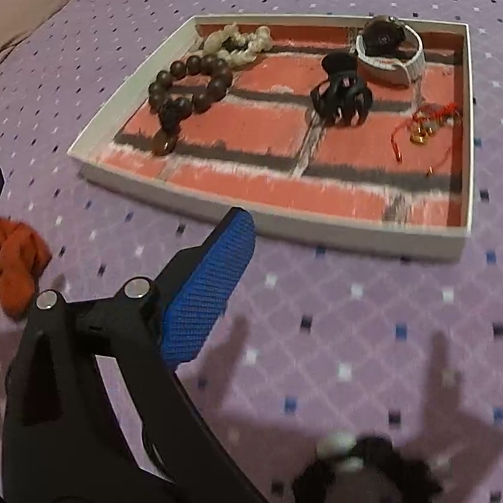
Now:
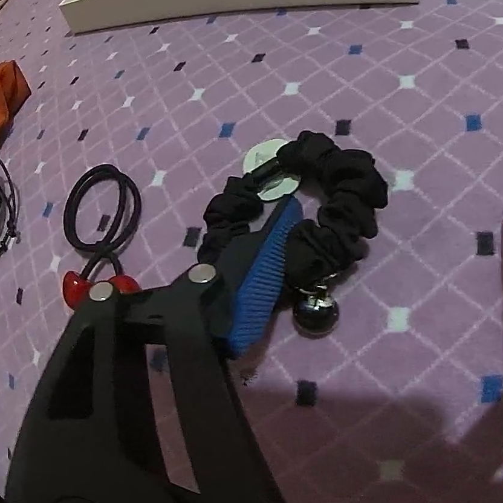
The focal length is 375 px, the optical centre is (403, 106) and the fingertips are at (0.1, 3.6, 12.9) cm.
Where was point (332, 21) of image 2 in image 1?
[375, 279]
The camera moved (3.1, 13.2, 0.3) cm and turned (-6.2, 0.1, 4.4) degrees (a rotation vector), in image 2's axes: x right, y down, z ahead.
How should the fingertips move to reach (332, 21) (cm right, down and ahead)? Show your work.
Same point in image 1: (375, 279)
Lens distortion: too large to triangulate
Depth by eye ≈ 21.1 cm
Right of the camera ≈ -4.1 cm
Down from the camera ≈ -4.9 cm
Offset = (right, down, depth) − fingertips = (-4.1, -4.9, 21.1) − (0.1, 3.6, 12.9) = (-4.2, -8.5, 8.2) cm
Is that point where the fingertips would close? no
